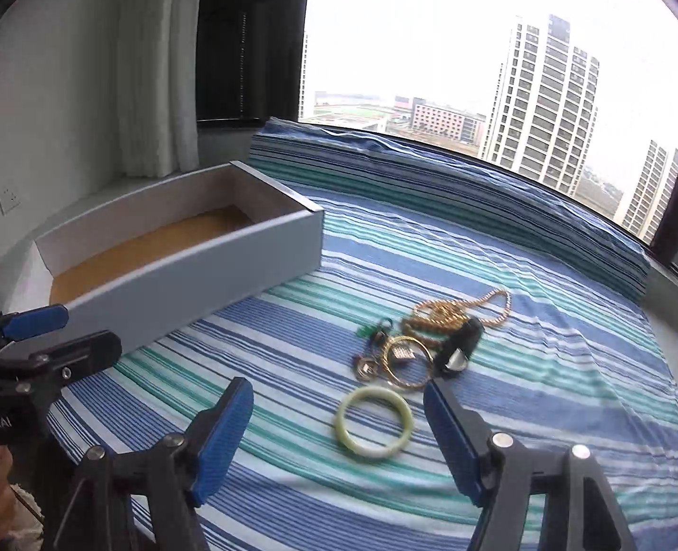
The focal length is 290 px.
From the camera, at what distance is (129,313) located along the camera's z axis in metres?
0.27

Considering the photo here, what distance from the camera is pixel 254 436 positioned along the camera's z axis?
9.31 inches

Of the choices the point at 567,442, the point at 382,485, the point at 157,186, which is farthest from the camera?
the point at 157,186

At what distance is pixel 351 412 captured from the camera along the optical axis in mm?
268

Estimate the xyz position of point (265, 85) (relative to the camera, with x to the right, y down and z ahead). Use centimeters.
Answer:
(-23.3, -61.6, 77.7)

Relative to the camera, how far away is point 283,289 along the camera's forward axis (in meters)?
0.41

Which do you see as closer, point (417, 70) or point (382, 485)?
point (382, 485)

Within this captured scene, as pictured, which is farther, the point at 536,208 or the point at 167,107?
the point at 167,107

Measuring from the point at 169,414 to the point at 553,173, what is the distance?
3.240 ft

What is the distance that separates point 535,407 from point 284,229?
1.274 ft

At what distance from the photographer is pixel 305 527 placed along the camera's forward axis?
0.17m

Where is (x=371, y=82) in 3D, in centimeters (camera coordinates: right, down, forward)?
(9.5, -57.1, 71.9)

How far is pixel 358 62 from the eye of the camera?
0.70m

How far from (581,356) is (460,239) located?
340 mm

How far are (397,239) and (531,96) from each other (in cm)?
60.8

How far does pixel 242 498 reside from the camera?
18.6 cm

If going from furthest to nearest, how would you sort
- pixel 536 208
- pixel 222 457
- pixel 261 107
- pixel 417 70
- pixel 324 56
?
1. pixel 261 107
2. pixel 324 56
3. pixel 417 70
4. pixel 536 208
5. pixel 222 457

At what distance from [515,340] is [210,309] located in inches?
16.76

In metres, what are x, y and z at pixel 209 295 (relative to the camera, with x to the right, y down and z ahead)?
(-0.160, 0.022, 0.337)

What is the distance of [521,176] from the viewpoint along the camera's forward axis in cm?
65.6

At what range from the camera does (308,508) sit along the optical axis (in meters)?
0.19

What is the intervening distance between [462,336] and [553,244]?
0.50 m

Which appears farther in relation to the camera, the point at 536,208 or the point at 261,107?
the point at 261,107
